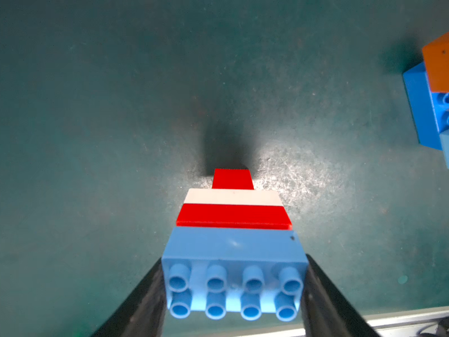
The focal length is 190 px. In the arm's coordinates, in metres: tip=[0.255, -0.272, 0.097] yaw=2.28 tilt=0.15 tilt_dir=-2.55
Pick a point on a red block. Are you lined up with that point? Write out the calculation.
Red block: pixel (233, 216)
Spot straight below the gripper: (232, 271)
Gap right in the picture: about 0.001 m
Gap up in the picture: about 0.026 m
Picture right, in the arm's axes = (cos(yaw), sin(yaw)) = (cos(2.28), sin(2.28)) = (-0.651, 0.759)
Picture up, in the arm's axes = (-sin(yaw), cos(yaw)) = (-0.759, -0.651)
Move = gap right * picture right + gap up * picture up = 0.001 * (-0.651, 0.759) + 0.026 * (-0.759, -0.651) = (-0.020, -0.016) m
Target = tip + move = (0.255, -0.272) + (-0.020, -0.016) = (0.235, -0.288) m
Length of the move = sqrt((-0.020)^2 + (-0.016)^2) = 0.026 m
Lined up (within 0.02 m)? 0.026 >= 0.02, so no
